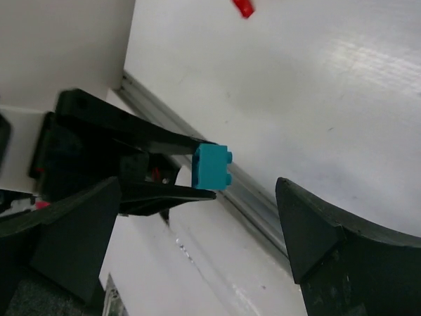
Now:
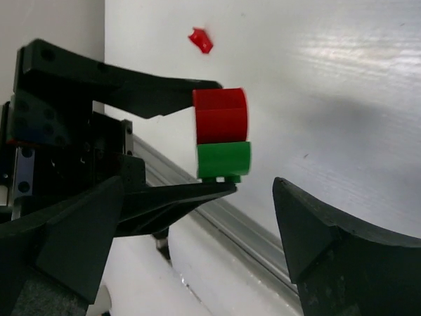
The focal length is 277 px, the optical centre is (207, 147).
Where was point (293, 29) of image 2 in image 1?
[343, 2]
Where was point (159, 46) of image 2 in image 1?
[195, 6]
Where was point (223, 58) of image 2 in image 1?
[262, 25]
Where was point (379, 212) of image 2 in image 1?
[394, 192]
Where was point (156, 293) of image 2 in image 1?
[147, 251]
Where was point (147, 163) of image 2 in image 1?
[161, 123]
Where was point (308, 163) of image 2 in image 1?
[331, 138]
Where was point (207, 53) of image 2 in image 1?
[247, 17]
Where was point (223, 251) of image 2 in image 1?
[225, 216]
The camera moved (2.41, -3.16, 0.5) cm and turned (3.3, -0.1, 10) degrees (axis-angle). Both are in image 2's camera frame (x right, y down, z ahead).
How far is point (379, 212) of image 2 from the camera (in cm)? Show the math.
In image 1: (394, 192)
Lens distortion: small
Without the rotation = (394, 192) rotated by (-3.3, 0.1, -10) degrees = (403, 175)
Disparity in y = 175 − 212 = -37 px
Pixels from centre = 175 − 147 = 28 px
Depth = (focal length × move down − pixels from centre × move ahead) ÷ disparity = (277 × (-3.16) − 28 × 0.5) ÷ (-37) = (-875.32 − 14) ÷ (-37) = -889.32 ÷ (-37) = 24.0 cm
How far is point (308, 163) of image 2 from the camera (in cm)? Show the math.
In image 1: (331, 138)
Lens distortion: small
Without the rotation = (331, 138) rotated by (-3.3, 0.1, -10) degrees = (329, 132)
Disparity in y = 132 − 163 = -31 px
Pixels from centre = 132 − 147 = -15 px
Depth = (focal length × move down − pixels from centre × move ahead) ÷ disparity = (277 × (-3.16) − (-15) × 0.5) ÷ (-31) = (-875.32 − (-7.5)) ÷ (-31) = -867.82 ÷ (-31) = 28.0 cm
